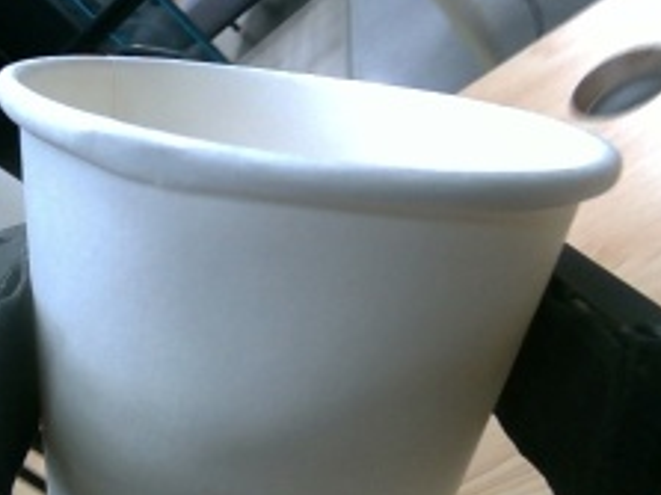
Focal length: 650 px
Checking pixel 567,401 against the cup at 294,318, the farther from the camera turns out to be pixel 567,401.
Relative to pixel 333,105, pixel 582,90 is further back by 26 cm.
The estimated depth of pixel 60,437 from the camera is 7 cm.
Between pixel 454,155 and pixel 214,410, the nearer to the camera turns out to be pixel 214,410.
